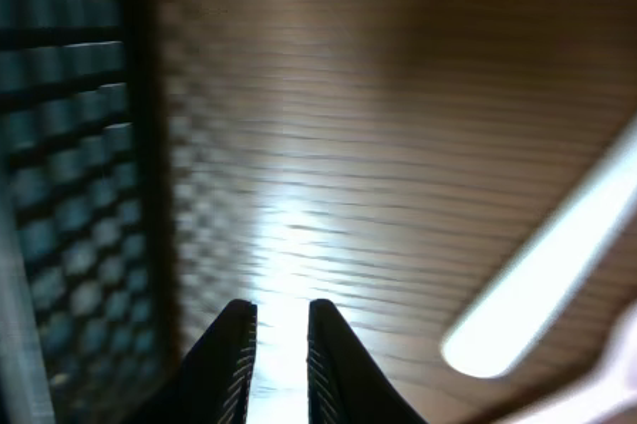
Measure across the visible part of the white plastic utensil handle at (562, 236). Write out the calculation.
Real size ≈ 2.1 cm
Endpoints: (546, 222), (594, 263)
Size in pixels = sqrt((594 - 546)^2 + (263 - 222)^2) = 63 px
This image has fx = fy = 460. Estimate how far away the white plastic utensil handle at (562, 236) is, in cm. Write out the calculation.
Depth = focal length * real size / size in pixels = 460 * 2.1 / 63 = 15.3 cm
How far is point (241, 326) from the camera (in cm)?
8.4
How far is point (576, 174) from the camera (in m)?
0.143
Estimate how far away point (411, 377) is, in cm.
17.5
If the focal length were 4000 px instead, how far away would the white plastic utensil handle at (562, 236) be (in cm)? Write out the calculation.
Depth = focal length * real size / size in pixels = 4000 * 2.1 / 63 = 133.3 cm
